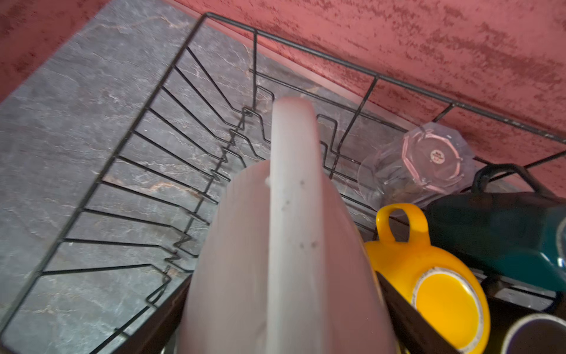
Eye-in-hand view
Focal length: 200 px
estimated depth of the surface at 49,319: 25 centimeters
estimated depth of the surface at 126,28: 37 centimeters
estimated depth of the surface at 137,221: 28 centimeters
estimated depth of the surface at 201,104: 33 centimeters
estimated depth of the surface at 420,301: 14 centimeters
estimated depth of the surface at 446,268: 15 centimeters
